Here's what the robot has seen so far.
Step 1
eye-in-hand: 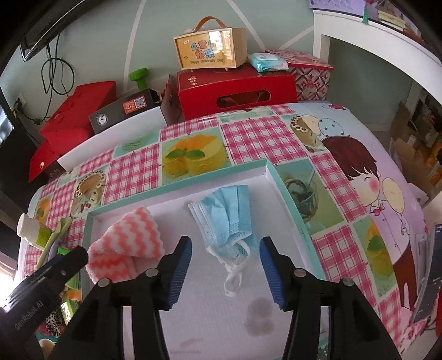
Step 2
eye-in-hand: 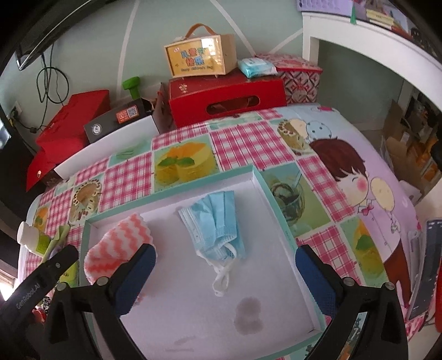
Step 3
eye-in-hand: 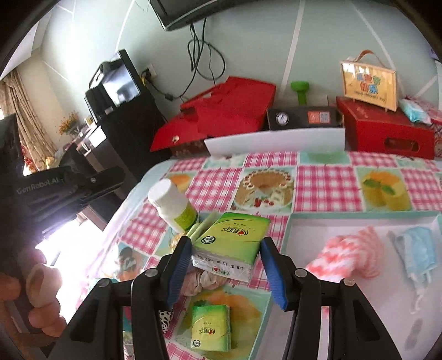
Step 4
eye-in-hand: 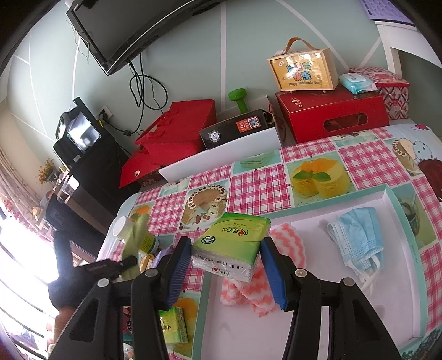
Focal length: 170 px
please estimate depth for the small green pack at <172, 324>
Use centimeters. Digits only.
19.2
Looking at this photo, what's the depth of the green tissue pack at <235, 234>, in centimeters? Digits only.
12.0
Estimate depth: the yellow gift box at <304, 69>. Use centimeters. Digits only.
36.7
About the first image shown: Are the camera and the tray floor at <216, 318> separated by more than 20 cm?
No
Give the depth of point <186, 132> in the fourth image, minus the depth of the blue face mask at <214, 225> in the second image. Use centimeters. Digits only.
29.8
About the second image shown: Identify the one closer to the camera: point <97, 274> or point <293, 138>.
point <97, 274>
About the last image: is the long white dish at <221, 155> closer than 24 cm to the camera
No
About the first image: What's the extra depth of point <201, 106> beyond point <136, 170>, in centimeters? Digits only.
10.8
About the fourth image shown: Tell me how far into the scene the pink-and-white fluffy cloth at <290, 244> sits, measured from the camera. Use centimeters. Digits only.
18.1
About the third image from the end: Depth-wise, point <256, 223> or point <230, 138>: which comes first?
point <256, 223>
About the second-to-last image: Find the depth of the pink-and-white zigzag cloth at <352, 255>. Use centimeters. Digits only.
12.8
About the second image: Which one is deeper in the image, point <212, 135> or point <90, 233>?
point <212, 135>
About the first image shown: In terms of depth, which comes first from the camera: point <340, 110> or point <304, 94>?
point <340, 110>
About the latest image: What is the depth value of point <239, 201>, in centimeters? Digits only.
33.0
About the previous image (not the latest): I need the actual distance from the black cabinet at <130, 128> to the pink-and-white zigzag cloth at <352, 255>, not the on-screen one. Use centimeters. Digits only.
81.0
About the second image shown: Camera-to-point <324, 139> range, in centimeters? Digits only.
27.8
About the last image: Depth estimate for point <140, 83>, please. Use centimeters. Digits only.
58.2
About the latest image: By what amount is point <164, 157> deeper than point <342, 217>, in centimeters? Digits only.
33.8
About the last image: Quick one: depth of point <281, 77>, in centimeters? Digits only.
44.6
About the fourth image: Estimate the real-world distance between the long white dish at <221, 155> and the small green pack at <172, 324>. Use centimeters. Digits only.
41.4
